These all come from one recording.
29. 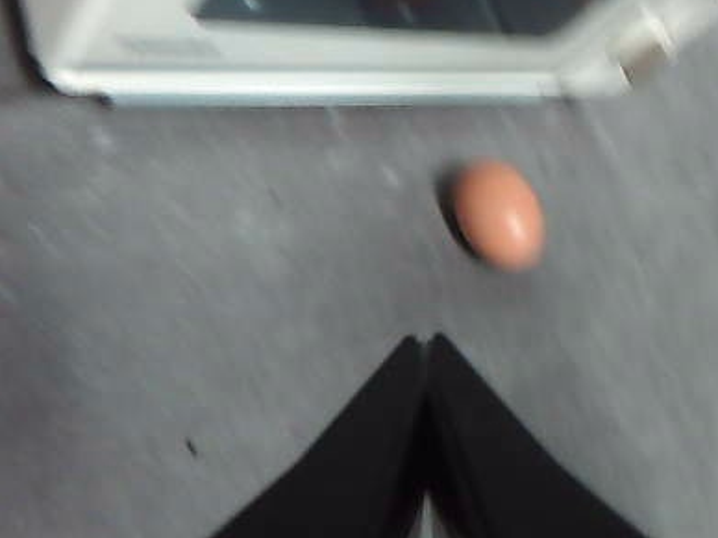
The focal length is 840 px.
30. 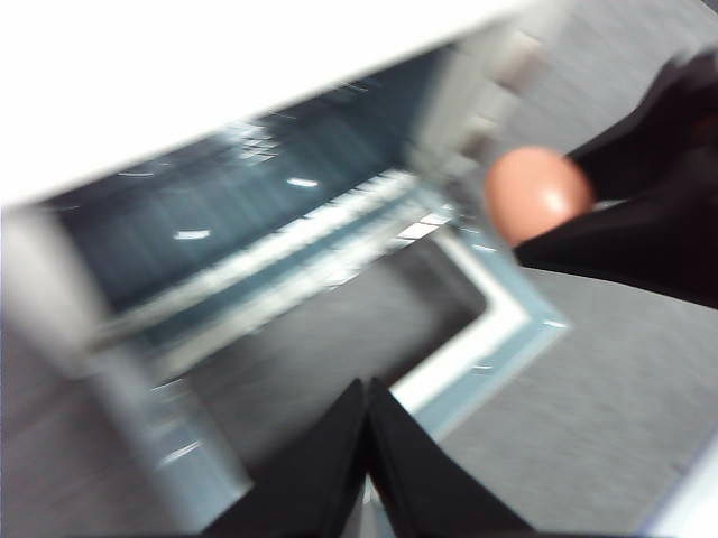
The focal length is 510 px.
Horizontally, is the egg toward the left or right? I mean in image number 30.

Right.

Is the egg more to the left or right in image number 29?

Right.

